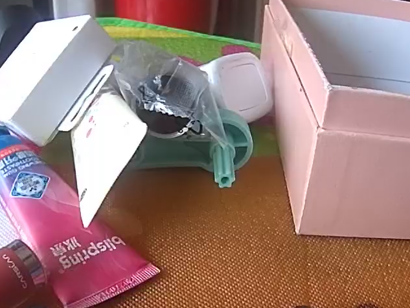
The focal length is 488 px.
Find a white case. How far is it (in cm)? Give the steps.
Pixel: (242, 82)
Endpoints: (227, 54), (260, 118)
Apparent span = sqrt((260 - 227)**2 + (118 - 54)**2) = 72 px
True span ~ 4.1 cm
Distance = focal length * true span / apparent span = 488 * 4.1 / 72 = 27.8 cm
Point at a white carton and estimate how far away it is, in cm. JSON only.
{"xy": [50, 79], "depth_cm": 22.7}
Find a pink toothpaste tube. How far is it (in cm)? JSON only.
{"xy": [64, 214], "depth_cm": 19.6}
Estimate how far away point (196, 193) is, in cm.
22.7
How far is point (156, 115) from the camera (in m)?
0.210
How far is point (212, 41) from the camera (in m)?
0.407
